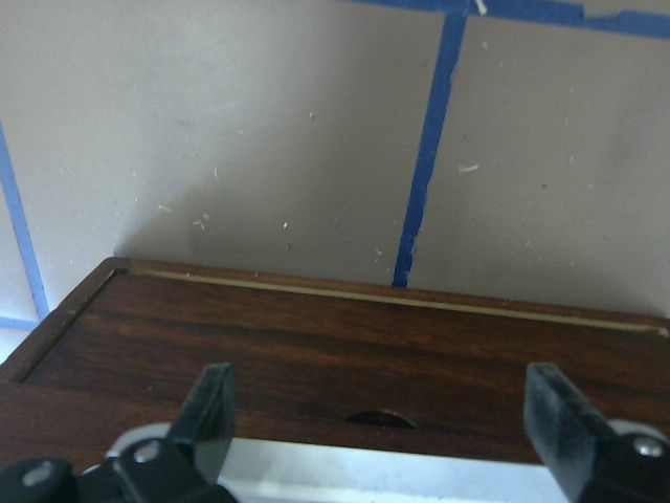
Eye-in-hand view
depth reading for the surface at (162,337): 247 mm.
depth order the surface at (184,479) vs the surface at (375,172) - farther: The surface at (375,172).
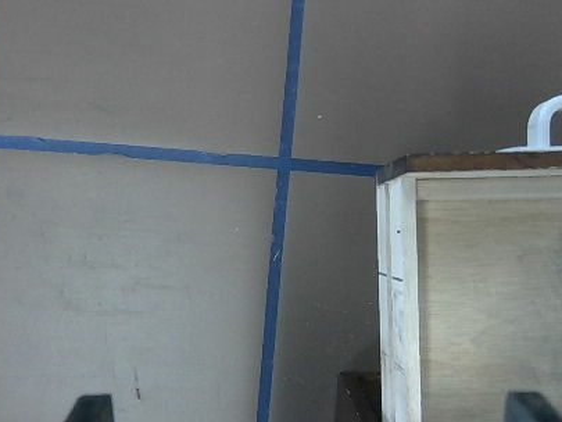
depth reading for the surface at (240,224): 508 mm.
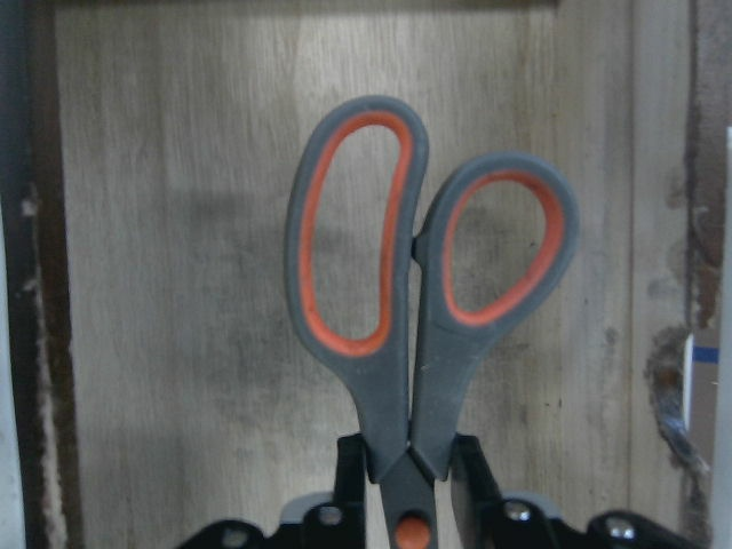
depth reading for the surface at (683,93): 144 mm.
